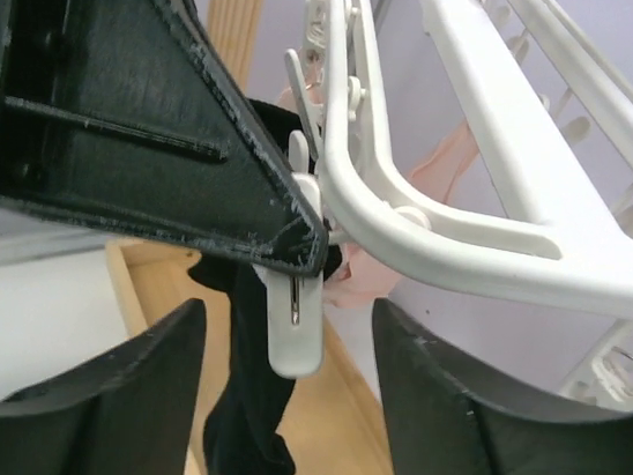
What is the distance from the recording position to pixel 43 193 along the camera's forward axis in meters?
0.102

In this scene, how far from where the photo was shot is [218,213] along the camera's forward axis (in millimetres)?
108

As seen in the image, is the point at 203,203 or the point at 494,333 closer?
the point at 203,203

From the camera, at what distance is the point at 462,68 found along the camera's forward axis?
183mm

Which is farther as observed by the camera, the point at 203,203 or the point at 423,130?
the point at 423,130

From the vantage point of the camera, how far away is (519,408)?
2.60 inches

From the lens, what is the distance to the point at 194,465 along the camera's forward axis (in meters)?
0.427

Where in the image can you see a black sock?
(248, 429)

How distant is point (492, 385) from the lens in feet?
0.264

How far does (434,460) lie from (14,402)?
0.233ft

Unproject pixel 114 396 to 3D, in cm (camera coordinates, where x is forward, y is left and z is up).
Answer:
(7.2, 3.3, -2.6)

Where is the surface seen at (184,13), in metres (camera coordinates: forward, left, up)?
(0.100, 0.029, 0.050)

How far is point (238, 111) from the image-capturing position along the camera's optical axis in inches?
4.08

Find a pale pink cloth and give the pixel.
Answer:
[439,175]

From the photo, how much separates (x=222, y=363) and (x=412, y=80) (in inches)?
18.09

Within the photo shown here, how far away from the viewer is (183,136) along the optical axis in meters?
0.103

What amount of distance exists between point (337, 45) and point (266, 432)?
0.206m

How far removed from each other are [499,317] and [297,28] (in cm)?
47.3

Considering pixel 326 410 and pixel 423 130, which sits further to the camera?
pixel 423 130
